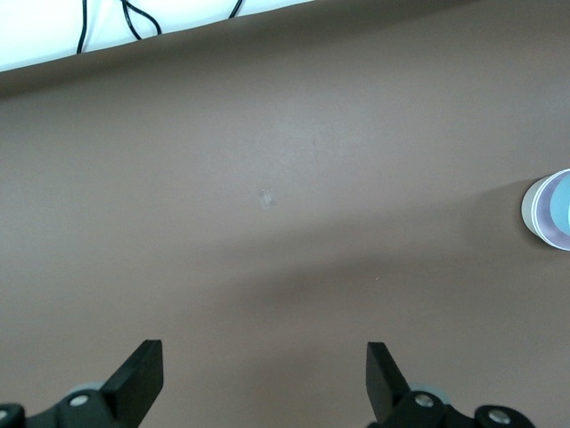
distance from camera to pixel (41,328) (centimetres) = 60.3
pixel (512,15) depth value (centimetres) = 50.8
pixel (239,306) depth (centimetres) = 57.8
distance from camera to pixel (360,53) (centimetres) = 52.7
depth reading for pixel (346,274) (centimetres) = 56.2
